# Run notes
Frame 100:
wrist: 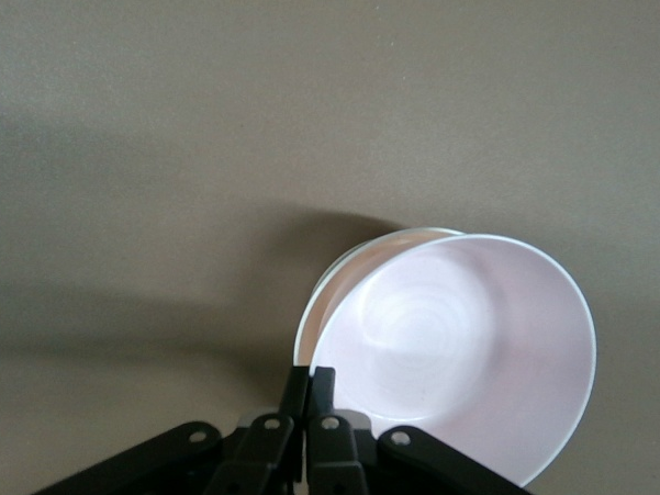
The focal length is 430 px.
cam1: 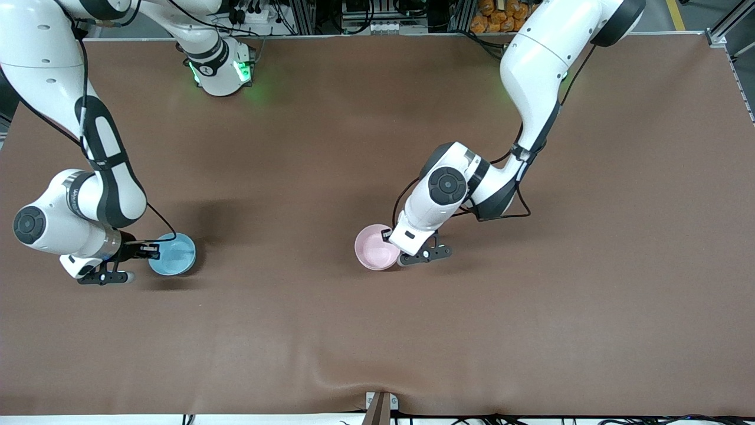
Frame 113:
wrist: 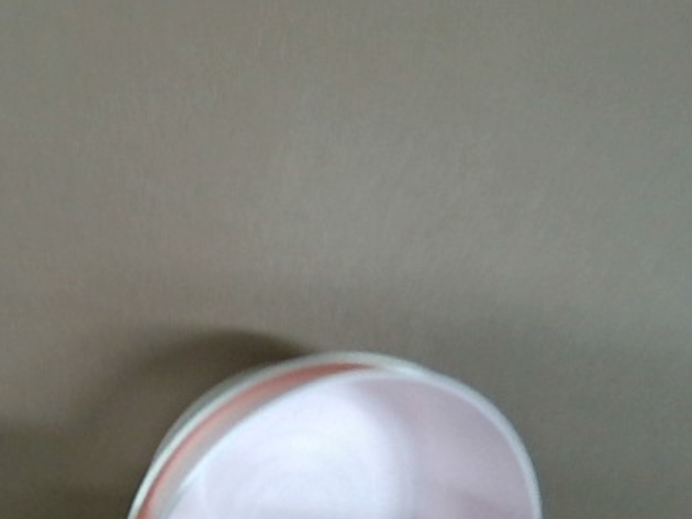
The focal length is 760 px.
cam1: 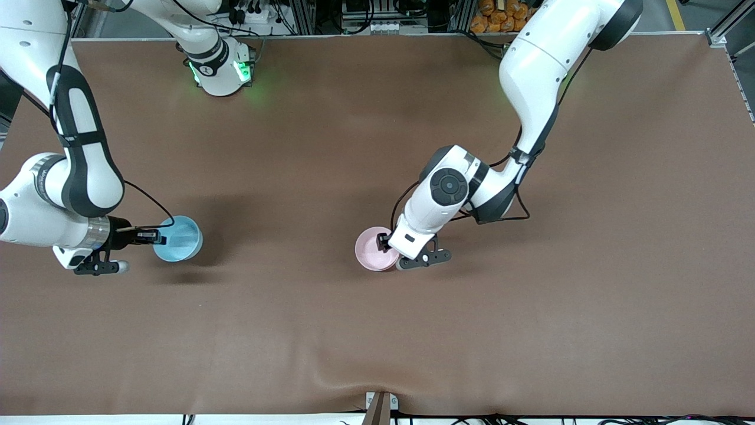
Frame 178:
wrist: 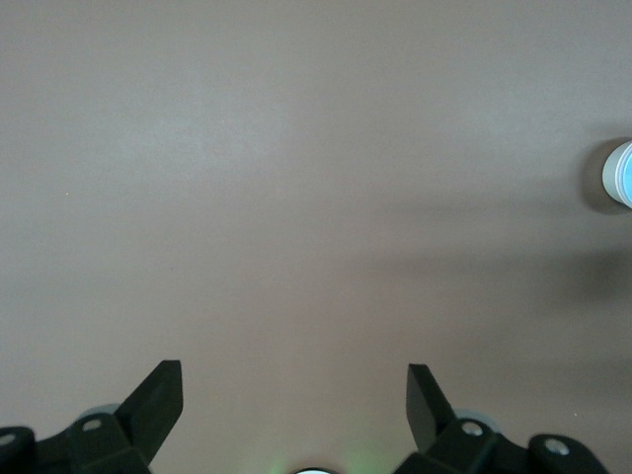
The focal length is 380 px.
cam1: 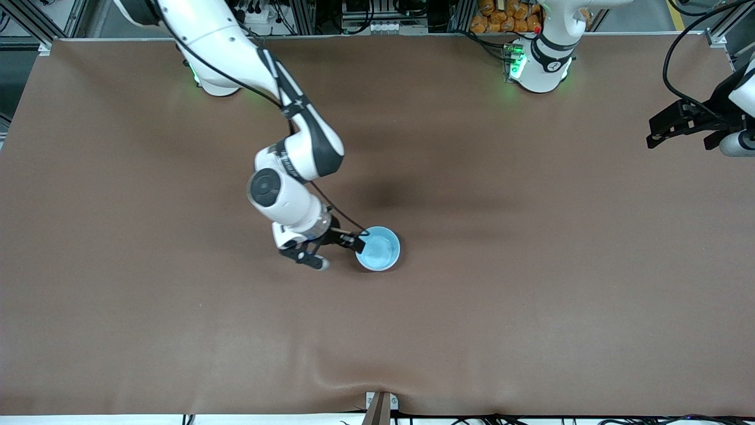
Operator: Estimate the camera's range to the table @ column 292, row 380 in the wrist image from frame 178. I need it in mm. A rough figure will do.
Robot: ~670 millimeters.
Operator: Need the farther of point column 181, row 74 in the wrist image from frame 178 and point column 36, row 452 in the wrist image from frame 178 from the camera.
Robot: Point column 181, row 74 in the wrist image from frame 178.
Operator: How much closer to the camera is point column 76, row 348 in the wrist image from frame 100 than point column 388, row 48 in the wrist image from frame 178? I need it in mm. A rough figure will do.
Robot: 370 millimeters.
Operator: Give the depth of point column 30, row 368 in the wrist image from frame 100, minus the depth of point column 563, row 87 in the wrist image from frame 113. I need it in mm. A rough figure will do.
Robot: -58 millimeters.
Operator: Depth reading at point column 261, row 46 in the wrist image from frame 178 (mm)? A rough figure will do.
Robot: ~574 millimeters.
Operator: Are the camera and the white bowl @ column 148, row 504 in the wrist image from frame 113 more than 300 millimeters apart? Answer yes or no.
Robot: No.
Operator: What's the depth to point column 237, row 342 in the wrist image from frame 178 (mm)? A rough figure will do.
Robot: ~659 millimeters.
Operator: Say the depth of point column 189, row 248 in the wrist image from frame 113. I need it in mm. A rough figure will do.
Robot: ~218 millimeters.
